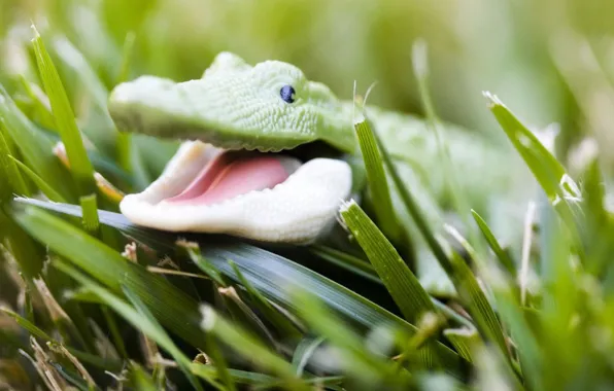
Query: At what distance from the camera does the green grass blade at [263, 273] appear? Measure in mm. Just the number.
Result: 165
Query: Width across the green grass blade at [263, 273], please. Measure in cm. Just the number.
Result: 0.6
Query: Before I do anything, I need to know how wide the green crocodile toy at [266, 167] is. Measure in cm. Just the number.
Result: 3.3
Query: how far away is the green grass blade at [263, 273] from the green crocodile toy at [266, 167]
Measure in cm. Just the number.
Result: 3.0
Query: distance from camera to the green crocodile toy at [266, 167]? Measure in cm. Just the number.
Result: 18.7
